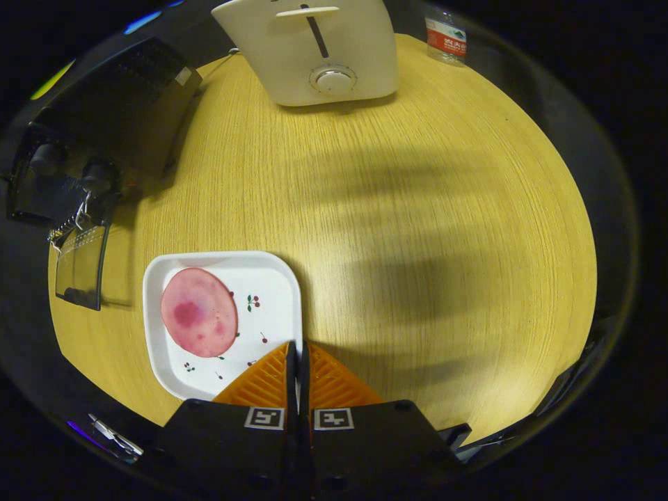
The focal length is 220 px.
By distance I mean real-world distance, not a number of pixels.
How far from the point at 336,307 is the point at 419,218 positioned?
0.085 metres

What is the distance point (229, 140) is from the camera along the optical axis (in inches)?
7.07

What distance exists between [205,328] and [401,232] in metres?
0.163

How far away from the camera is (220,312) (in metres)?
0.144

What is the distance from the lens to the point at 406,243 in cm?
13.8

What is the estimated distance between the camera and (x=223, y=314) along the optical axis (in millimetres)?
144

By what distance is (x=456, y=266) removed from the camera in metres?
0.131

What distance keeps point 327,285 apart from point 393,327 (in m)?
0.053

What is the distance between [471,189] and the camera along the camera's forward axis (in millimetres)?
136

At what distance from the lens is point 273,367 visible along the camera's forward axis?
0.346 ft

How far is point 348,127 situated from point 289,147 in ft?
0.175

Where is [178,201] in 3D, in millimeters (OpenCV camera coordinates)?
(-146, -56, 172)

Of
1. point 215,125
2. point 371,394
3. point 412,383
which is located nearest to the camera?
point 371,394

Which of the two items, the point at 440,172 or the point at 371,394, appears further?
the point at 440,172

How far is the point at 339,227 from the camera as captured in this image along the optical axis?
0.477 ft

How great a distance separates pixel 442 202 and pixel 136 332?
0.325 m

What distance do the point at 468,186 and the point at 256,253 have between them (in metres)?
0.161

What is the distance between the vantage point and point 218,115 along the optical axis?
0.198 metres

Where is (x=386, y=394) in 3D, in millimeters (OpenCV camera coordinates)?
(41, 114, 123)

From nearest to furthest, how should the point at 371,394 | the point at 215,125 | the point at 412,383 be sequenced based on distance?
the point at 371,394 → the point at 412,383 → the point at 215,125

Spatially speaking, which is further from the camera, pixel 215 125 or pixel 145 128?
pixel 215 125

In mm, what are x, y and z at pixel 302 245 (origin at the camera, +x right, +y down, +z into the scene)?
(-21, -3, 148)

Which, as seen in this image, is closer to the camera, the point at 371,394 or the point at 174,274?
the point at 371,394
